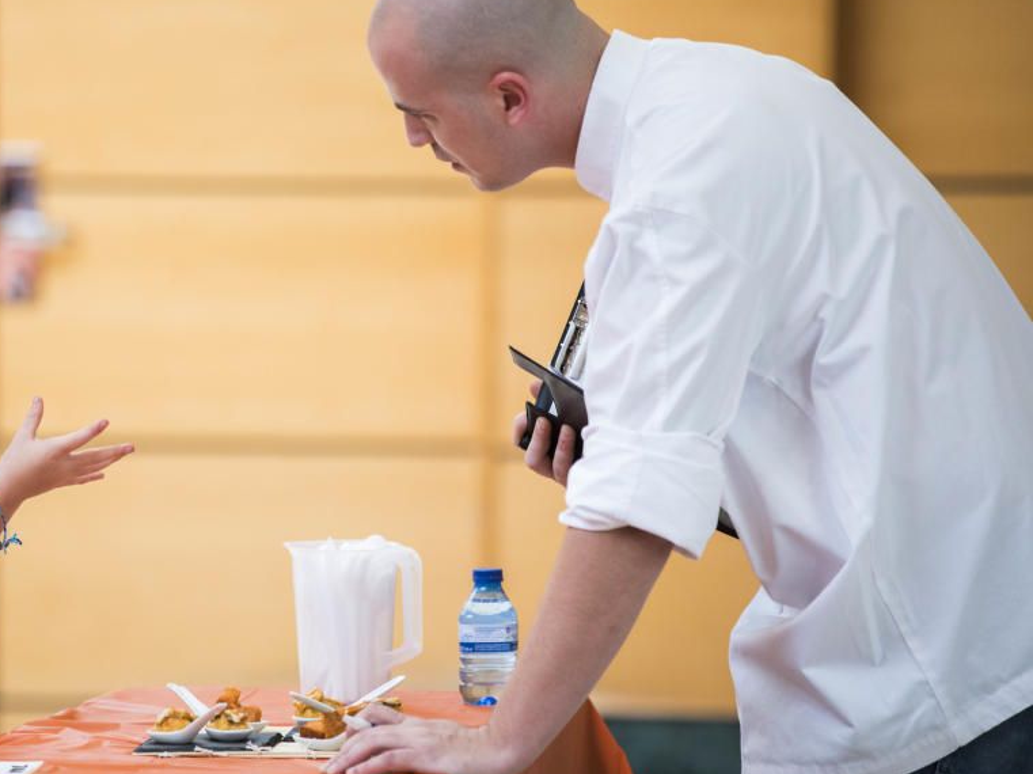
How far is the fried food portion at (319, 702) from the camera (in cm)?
494.9
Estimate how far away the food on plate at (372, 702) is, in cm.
500.0
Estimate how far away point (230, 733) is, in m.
4.869
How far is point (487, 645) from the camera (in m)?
5.158
